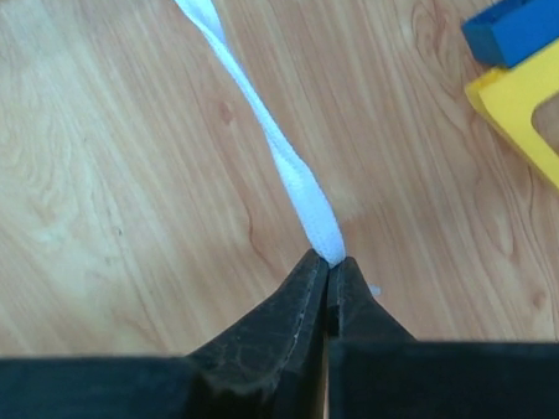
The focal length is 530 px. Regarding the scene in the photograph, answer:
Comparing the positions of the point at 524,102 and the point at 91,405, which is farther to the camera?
the point at 524,102

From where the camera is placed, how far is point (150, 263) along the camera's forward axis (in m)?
0.254

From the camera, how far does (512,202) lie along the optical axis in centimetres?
25.0

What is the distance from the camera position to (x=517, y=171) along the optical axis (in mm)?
247

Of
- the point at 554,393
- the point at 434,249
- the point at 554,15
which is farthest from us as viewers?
the point at 434,249

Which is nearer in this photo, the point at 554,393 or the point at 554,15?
the point at 554,393

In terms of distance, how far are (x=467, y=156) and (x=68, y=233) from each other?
0.610ft

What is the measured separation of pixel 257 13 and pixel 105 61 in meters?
0.067

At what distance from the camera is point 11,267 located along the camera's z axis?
0.253m

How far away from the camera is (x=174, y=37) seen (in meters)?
0.232

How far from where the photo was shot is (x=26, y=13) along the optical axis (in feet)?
0.751

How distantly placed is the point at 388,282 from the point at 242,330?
0.176 meters

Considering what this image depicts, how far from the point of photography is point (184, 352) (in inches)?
10.39

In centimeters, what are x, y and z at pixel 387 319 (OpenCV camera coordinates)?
(2.0, 2.0, 9.4)

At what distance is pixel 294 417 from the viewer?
6.7 centimetres

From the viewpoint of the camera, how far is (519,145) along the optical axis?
0.217 m

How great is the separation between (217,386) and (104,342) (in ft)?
0.775

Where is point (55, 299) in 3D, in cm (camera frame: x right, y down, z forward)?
(-10.0, 4.0, 25.6)

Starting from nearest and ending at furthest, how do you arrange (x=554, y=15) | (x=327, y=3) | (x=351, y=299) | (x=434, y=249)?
1. (x=351, y=299)
2. (x=554, y=15)
3. (x=327, y=3)
4. (x=434, y=249)

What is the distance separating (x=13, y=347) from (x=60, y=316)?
2.6 centimetres

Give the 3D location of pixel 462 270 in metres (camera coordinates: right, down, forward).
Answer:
(0.092, 0.031, 0.258)

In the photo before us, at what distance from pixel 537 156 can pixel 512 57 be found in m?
0.046

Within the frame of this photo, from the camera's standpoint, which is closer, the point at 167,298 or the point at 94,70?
the point at 94,70
